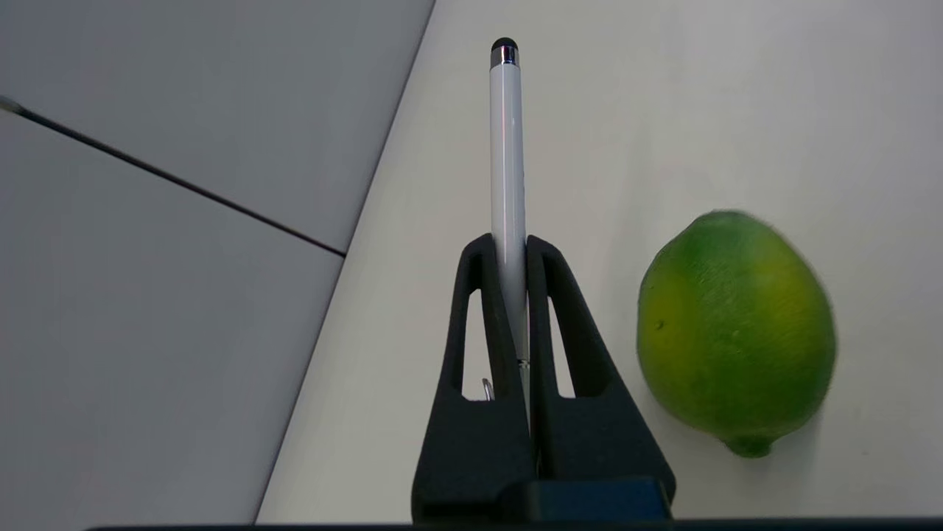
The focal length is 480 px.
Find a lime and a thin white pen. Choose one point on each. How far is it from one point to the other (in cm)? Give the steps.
Lime: at (735, 330), depth ≈ 15.1 cm
Thin white pen: at (508, 169), depth ≈ 12.1 cm
Gap across the image ≈ 8.7 cm
Depth gap = 15.1 − 12.1 = 3.0 cm
Total distance = √(gap across the image² + depth gap²) = √(8.7² + 3.0²) = 9.2 cm
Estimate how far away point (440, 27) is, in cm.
35.0
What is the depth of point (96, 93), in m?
0.20
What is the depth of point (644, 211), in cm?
24.3
